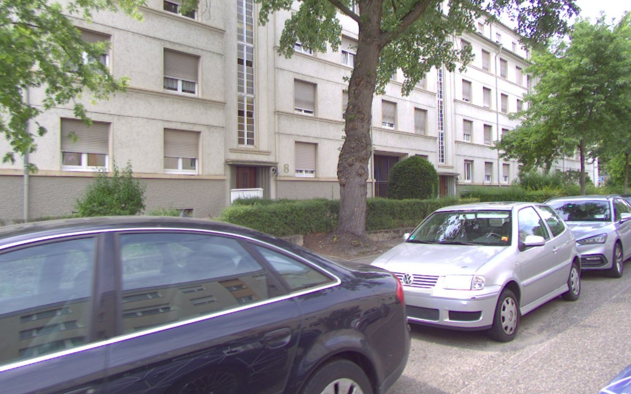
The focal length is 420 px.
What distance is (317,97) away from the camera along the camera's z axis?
21409 millimetres

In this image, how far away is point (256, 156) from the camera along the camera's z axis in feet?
61.2

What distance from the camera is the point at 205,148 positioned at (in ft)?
54.6

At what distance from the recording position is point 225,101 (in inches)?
680

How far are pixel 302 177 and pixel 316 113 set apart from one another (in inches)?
136

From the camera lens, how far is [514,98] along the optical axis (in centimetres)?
3935

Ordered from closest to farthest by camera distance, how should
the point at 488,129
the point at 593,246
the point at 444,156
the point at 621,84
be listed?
the point at 593,246
the point at 621,84
the point at 444,156
the point at 488,129

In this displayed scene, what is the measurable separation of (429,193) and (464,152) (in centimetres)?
1685

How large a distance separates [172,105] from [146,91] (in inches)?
43.5

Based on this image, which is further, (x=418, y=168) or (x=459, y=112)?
(x=459, y=112)

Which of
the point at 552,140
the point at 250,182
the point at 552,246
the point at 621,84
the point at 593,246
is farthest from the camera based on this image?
the point at 552,140

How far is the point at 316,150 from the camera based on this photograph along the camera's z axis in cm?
2146

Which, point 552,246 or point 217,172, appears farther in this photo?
point 217,172

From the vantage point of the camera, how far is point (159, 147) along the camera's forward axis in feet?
50.0

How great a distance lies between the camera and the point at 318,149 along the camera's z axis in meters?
21.4

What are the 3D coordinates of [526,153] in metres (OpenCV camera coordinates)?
(13.01, -2.67, 27.31)

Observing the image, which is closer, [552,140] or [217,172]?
[217,172]

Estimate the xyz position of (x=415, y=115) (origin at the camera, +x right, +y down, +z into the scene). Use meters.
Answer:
(6.40, -5.11, 27.74)

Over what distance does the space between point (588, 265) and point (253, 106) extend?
14471mm

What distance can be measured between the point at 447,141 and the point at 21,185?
27117 millimetres

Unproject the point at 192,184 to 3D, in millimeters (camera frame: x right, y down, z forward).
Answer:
(-4891, -478, 16253)

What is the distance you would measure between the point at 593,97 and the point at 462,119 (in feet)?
37.5

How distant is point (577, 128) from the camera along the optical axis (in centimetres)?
2197
